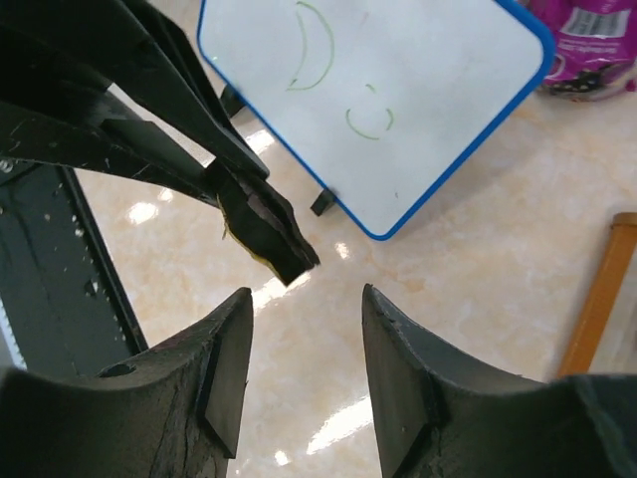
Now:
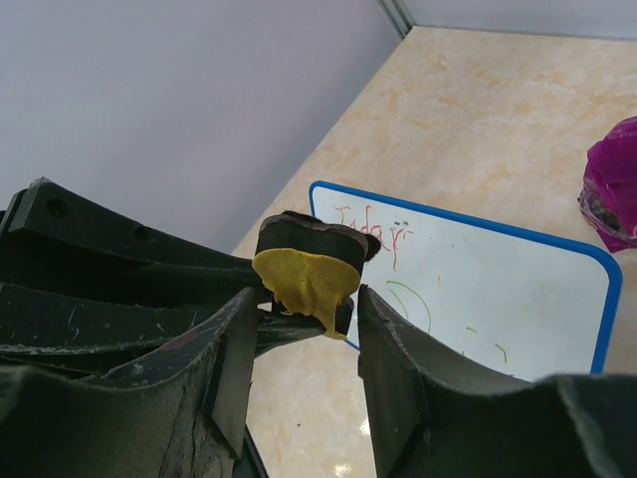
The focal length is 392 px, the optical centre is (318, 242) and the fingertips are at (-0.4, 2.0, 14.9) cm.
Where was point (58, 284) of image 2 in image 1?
out of view
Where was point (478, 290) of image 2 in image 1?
[403, 42]
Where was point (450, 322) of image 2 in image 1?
[352, 71]
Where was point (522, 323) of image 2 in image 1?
[427, 92]
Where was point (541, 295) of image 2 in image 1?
[465, 68]
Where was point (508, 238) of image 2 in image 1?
out of view
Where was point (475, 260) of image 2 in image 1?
[421, 4]
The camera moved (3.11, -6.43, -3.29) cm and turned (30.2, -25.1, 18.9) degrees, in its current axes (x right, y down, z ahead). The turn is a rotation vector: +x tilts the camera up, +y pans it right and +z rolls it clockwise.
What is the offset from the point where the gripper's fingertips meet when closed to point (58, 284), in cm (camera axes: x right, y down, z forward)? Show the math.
In image 1: out of view, so can't triangulate
Depth ≈ 15.1 cm
Right of the camera ≈ -10.2 cm
Down from the camera ≈ 1.6 cm
Offset = (right, down, depth) − fingertips = (-10.2, 1.6, 15.1) − (-0.4, 2.0, 14.9) = (-9.8, -0.4, 0.2) cm
Would the fingertips close on that exact spot? no
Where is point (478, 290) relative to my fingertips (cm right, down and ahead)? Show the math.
In image 1: (403, 42)
Lens distortion: small
Without the rotation = (403, 42) rotated by (-30.2, 25.1, -18.9) degrees = (544, 204)
Disparity in y = 204 − 290 = -86 px
Pixels from centre = 204 − 242 = -38 px
Depth = (focal length × move down − pixels from centre × move ahead) / disparity = (392 × (-6.43) − (-38) × (-3.29)) / (-86) = (-2520.56 − 125.02) / (-86) = -2645.58 / (-86) = 30.8 cm
Right of the camera = (x − centre x) × depth / focal length = (478 − 318) × 30.8 / 392 = 12.6 cm
Down from the camera = (y − centre y) × depth / focal length = (290 − 242) × 30.8 / 392 = 3.8 cm
Offset = (right, down, depth) − fingertips = (12.6, 3.8, 30.8) − (-0.4, 2.0, 14.9) = (13.0, 1.8, 15.9) cm
Would the fingertips close on that exact spot? no
